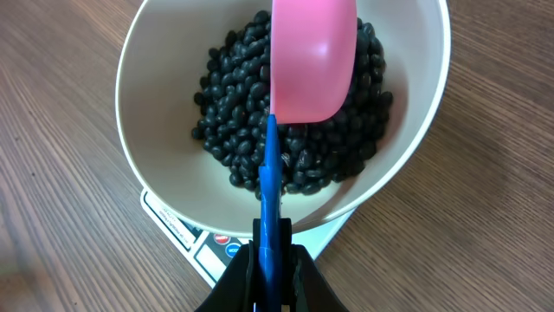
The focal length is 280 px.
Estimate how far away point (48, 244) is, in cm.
30.6
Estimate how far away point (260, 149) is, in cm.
17.4
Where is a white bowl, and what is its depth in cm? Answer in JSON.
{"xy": [179, 27], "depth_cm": 18.3}
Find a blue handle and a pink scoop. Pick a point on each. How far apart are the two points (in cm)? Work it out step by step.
Blue handle: pixel (270, 259), depth ~ 8.0 cm
Pink scoop: pixel (314, 27), depth ~ 10.4 cm
Offset in the image plane ~ 7.9 cm
Depth offset = 10.4 - 8.0 = 2.4 cm
Straight-line distance = sqrt(offset in the image plane**2 + depth offset**2) = sqrt(7.9**2 + 2.4**2) = 8.3 cm
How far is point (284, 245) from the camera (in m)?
0.087
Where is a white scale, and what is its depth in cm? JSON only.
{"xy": [209, 250], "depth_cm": 21.9}
